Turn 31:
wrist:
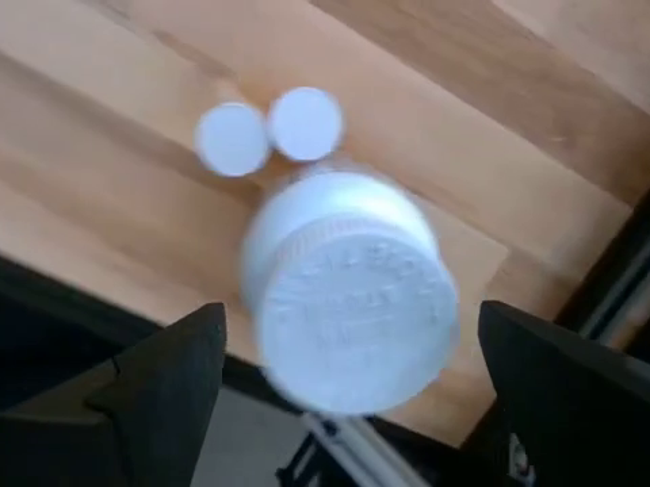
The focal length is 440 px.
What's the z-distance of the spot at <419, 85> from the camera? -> 21.6 centimetres
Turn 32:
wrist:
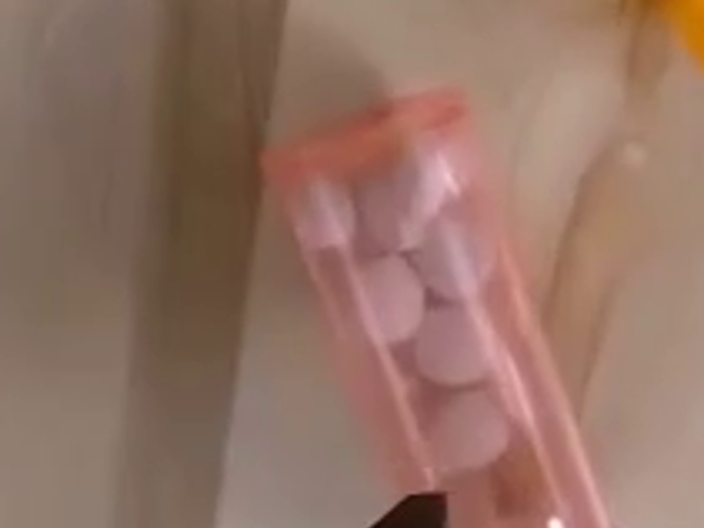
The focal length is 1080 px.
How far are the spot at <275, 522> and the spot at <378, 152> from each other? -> 5.1 centimetres
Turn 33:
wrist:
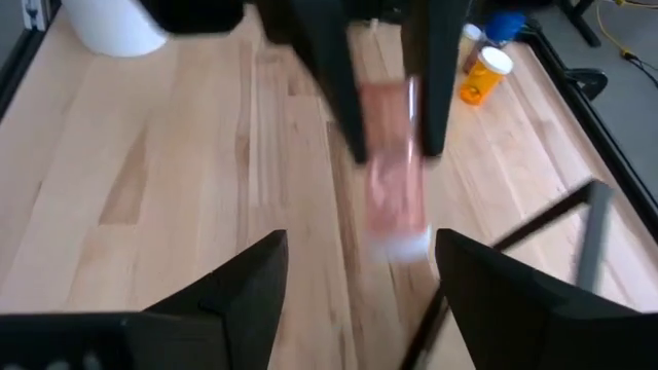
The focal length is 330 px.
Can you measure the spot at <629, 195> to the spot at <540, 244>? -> 18.7 centimetres
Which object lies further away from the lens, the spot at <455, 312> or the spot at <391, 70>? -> The spot at <391, 70>
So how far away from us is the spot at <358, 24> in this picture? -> 51.5 centimetres
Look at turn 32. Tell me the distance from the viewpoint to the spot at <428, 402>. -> 11.8 centimetres
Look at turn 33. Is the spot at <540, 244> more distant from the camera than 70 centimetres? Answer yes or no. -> No
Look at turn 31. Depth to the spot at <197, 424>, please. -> 8.7 centimetres
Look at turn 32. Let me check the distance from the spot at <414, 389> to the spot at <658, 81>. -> 4.6 centimetres
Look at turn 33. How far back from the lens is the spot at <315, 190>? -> 34.4 centimetres
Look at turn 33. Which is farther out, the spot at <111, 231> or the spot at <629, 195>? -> The spot at <629, 195>
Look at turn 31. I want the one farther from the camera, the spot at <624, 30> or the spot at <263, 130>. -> The spot at <624, 30>
